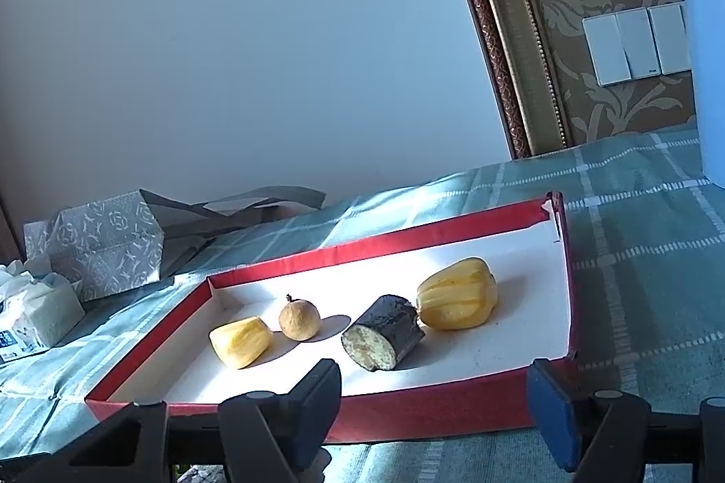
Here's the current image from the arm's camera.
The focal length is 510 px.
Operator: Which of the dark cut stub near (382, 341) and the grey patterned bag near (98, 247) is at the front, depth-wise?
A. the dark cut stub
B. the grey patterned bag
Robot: A. the dark cut stub
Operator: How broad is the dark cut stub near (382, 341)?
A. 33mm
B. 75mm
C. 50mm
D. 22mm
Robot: A. 33mm
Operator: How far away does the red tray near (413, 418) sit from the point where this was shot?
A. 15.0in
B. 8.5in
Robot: B. 8.5in
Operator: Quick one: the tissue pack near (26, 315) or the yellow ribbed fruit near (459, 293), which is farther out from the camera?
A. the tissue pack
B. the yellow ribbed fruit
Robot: A. the tissue pack
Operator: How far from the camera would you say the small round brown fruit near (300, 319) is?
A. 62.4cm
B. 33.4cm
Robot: B. 33.4cm
